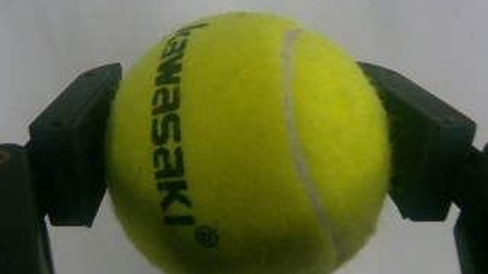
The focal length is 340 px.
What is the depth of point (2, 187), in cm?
6.2
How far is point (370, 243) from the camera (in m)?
0.213
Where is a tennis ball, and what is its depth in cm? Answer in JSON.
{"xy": [247, 160], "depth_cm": 6.2}
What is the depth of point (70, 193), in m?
0.074
